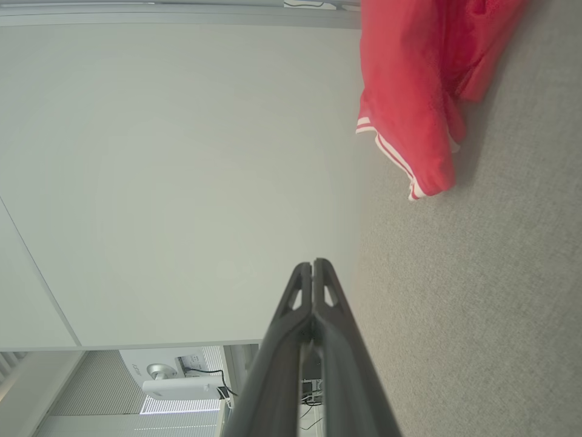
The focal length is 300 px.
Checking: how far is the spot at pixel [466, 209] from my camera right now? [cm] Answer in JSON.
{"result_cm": 19.5}
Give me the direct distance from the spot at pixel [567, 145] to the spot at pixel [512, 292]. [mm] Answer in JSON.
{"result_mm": 82}
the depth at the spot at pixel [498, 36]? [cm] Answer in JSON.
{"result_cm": 14.7}
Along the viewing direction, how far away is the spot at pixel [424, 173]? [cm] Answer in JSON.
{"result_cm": 19.5}
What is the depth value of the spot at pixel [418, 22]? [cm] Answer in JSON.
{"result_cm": 15.3}
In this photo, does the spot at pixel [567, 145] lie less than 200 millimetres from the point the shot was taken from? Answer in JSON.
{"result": true}
